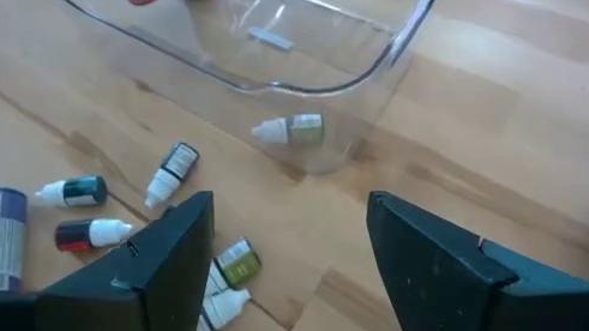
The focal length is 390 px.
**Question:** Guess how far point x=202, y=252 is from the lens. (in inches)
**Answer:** approximately 3.6 inches

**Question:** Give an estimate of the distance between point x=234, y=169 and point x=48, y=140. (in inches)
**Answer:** approximately 6.1 inches

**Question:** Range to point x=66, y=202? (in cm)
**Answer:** approximately 25.3 centimeters

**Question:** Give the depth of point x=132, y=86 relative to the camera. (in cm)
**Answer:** approximately 31.2 centimeters

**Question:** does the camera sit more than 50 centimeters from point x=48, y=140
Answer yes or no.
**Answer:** no

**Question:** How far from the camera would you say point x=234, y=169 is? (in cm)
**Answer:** approximately 27.1 centimeters

